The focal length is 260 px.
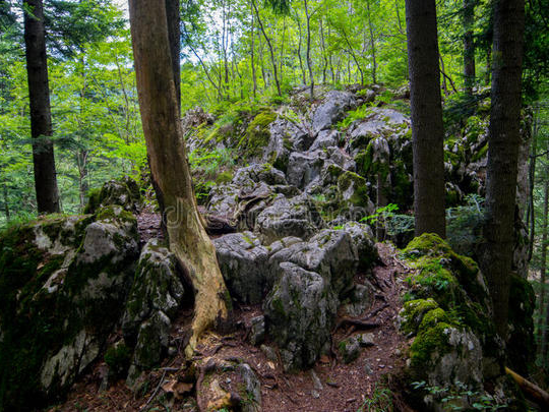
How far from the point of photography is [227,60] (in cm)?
1604

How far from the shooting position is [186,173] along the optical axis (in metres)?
4.44

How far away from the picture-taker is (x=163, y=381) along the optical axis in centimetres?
300

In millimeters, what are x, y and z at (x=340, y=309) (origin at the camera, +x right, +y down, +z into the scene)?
(968, 1520, 3813)

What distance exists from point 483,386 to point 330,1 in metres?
14.5

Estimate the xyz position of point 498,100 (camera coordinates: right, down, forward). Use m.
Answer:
(3.49, -1.65, 3.97)

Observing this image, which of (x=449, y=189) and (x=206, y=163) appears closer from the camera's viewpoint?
(x=449, y=189)

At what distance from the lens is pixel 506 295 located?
4.28 m

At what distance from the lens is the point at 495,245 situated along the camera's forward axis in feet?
13.6

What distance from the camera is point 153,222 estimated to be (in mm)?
5449

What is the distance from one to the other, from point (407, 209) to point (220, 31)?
15050 millimetres

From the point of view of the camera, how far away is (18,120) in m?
12.3

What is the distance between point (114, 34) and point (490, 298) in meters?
12.7

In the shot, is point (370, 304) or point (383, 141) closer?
point (370, 304)

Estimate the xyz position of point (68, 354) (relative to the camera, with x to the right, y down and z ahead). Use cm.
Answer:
(-264, 191, 344)

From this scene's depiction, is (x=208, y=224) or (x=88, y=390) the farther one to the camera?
(x=208, y=224)

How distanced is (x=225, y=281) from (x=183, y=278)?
0.63 m

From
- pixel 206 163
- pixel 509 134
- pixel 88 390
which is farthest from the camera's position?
pixel 206 163

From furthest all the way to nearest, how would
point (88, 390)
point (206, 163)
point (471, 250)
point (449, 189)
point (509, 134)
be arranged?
point (206, 163), point (449, 189), point (471, 250), point (509, 134), point (88, 390)

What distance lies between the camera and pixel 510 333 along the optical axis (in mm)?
4862

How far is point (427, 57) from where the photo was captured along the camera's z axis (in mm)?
4274

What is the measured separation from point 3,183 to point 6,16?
321 inches

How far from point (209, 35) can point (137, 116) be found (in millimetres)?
6577
